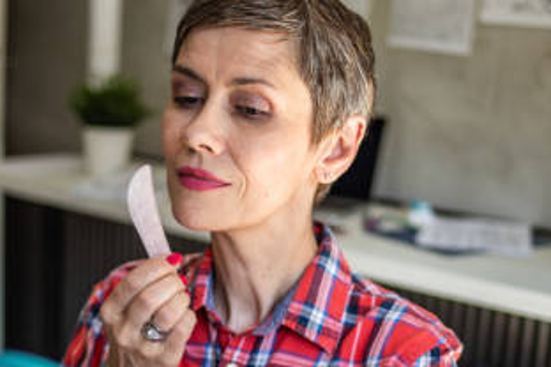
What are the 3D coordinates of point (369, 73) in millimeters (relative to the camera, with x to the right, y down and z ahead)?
(127, -147, 1122)

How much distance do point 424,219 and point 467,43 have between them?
1.78 feet

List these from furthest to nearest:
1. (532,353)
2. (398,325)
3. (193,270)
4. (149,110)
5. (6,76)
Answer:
(6,76) > (149,110) > (532,353) > (193,270) > (398,325)

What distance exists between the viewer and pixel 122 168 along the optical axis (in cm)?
274

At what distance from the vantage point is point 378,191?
2485 mm

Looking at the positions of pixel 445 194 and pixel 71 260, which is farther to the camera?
pixel 71 260

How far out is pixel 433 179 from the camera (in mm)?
2380

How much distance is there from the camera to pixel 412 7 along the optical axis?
2369 mm

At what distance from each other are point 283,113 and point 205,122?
3.8 inches

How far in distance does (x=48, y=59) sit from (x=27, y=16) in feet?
0.72

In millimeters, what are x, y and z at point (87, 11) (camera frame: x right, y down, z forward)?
(-712, -648, 3182)

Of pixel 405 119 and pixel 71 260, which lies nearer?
pixel 405 119

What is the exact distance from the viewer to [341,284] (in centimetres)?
108

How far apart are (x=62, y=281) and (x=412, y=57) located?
1.49 meters

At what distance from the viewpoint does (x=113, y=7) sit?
9.16 ft

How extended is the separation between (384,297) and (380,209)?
1.31 metres

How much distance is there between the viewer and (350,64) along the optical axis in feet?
3.51

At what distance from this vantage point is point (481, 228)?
207 centimetres

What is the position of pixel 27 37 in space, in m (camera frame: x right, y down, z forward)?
(-1.01, -0.59, 3.42)

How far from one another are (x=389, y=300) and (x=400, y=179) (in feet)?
4.60

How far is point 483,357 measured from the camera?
2147 mm

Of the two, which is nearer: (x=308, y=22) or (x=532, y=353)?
(x=308, y=22)

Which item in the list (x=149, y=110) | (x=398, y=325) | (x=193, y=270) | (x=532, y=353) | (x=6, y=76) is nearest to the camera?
(x=398, y=325)
